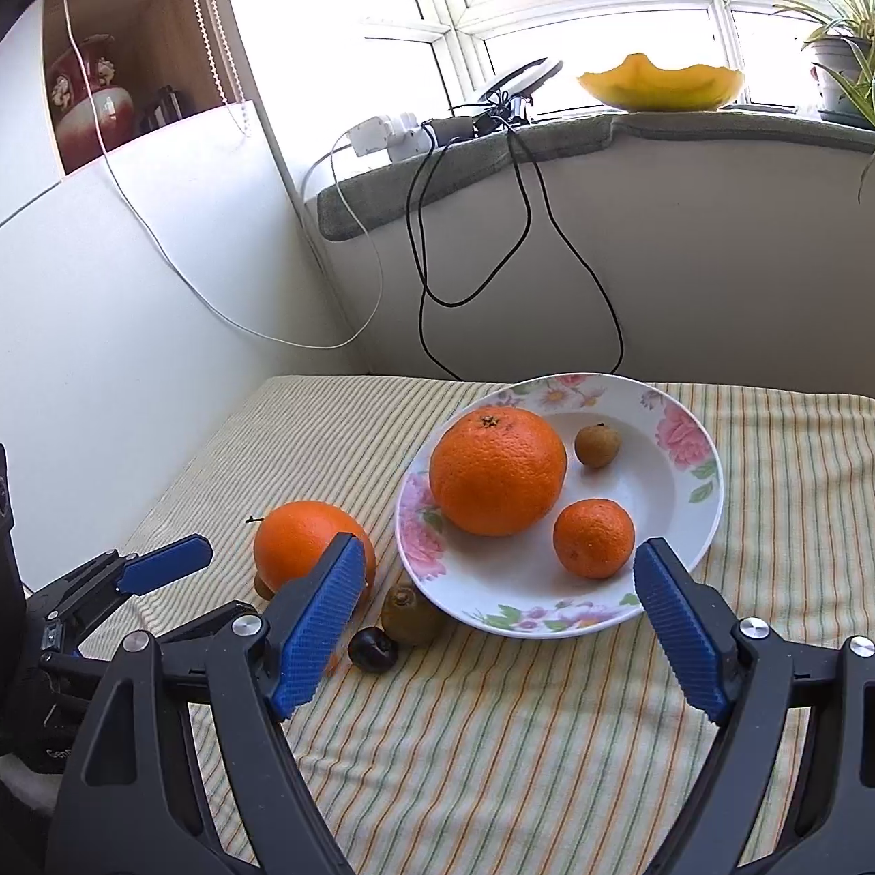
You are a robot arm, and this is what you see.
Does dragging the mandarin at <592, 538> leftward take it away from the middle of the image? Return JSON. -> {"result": "no"}
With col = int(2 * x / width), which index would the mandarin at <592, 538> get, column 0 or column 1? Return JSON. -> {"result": "column 1"}
